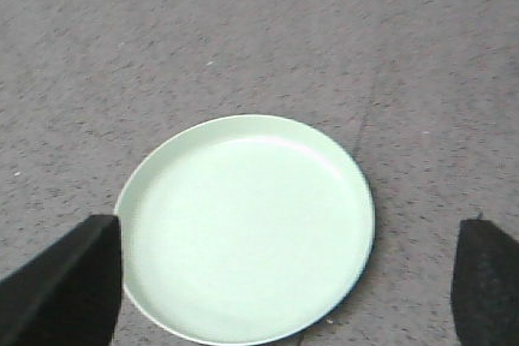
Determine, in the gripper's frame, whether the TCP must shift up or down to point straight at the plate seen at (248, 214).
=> Down.
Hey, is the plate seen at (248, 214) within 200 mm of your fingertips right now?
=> No.
